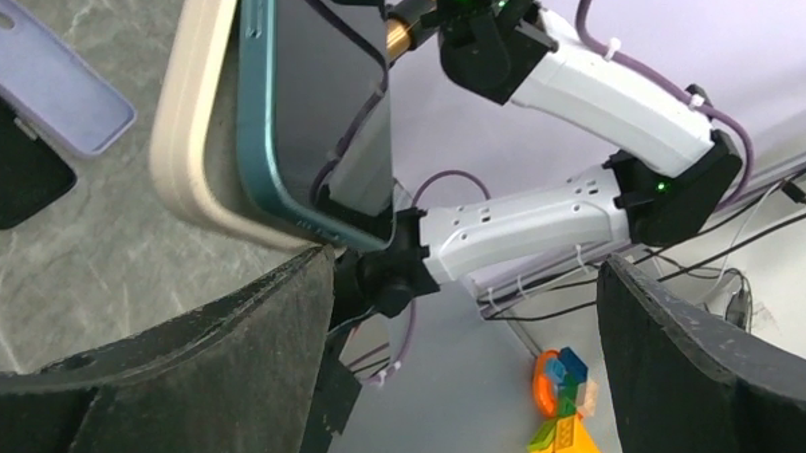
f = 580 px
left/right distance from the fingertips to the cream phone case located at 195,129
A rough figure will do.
Roughly 5 cm to the left for the cream phone case located at 195,129.
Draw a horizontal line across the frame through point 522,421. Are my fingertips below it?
No.
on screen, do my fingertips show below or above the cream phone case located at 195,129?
In the picture, the fingertips are below the cream phone case located at 195,129.
